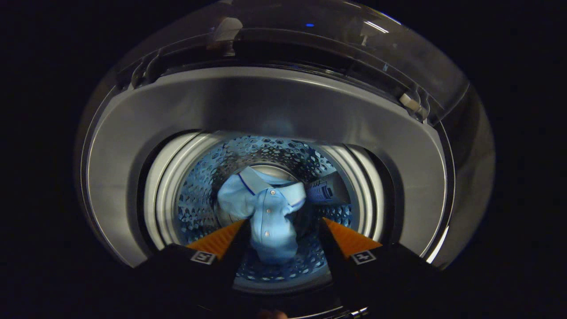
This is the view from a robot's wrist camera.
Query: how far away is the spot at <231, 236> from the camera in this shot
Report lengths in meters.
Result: Its depth is about 0.108 m.
